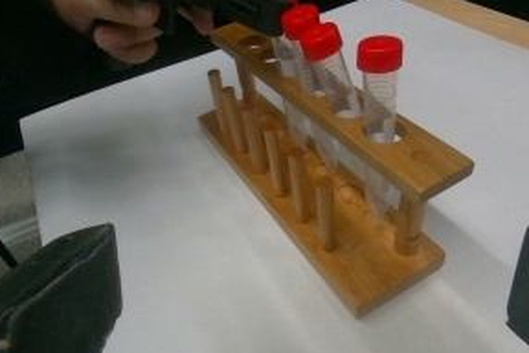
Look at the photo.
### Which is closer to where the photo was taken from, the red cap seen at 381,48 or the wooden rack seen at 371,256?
The red cap.

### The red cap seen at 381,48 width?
About 1.9 centimetres.

